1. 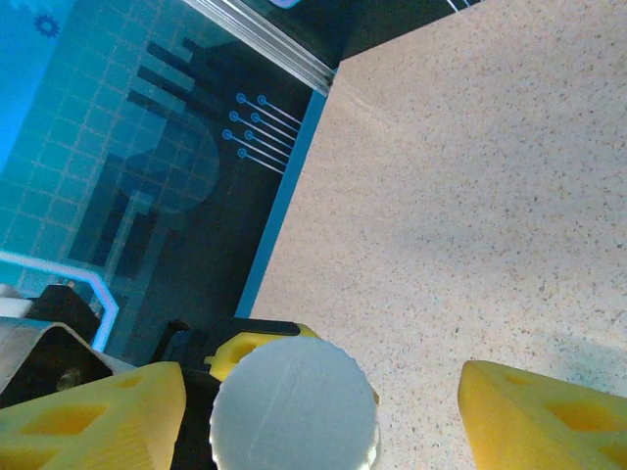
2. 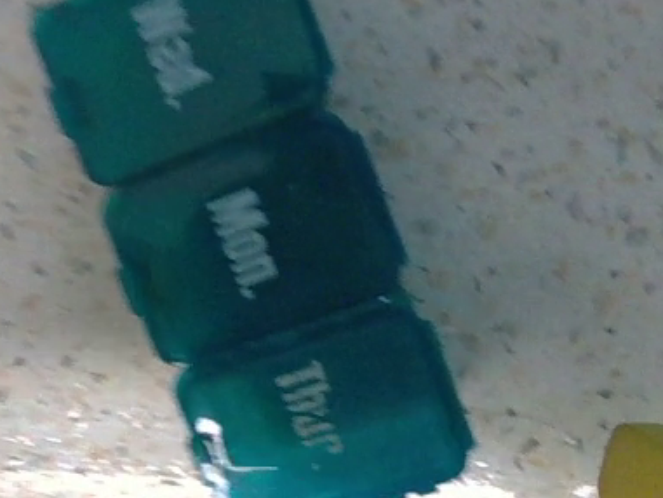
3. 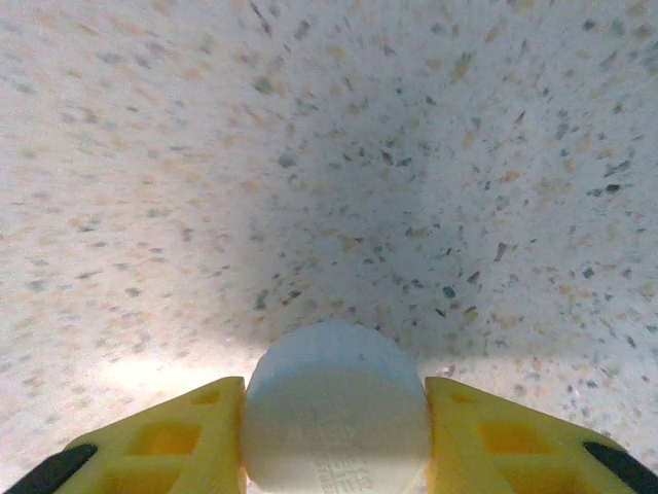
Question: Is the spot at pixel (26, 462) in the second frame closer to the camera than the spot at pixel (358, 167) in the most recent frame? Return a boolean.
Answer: false

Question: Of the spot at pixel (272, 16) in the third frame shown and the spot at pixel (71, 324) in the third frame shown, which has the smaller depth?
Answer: spot at pixel (272, 16) in the third frame shown

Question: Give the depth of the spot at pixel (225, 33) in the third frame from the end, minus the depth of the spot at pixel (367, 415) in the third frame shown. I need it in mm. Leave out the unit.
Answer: 604

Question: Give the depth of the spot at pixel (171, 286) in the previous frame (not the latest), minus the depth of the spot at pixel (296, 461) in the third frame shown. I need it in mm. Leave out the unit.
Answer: 22

